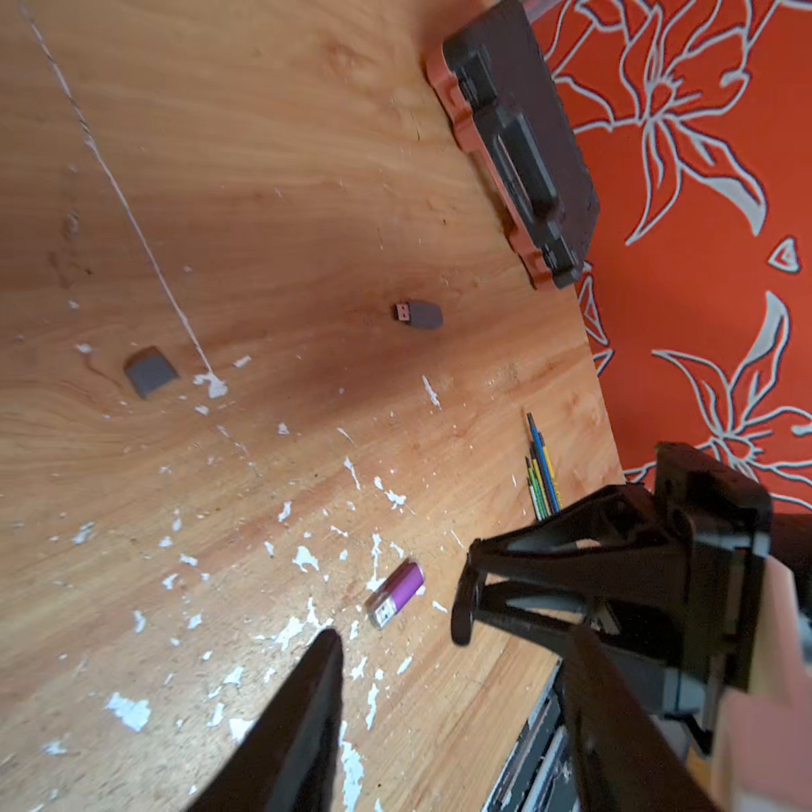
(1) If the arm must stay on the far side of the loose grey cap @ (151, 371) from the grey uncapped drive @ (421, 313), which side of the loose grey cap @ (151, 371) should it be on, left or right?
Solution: left
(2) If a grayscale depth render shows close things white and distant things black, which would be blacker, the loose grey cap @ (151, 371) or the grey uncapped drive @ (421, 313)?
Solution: the grey uncapped drive
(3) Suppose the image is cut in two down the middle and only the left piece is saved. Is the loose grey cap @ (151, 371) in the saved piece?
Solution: yes
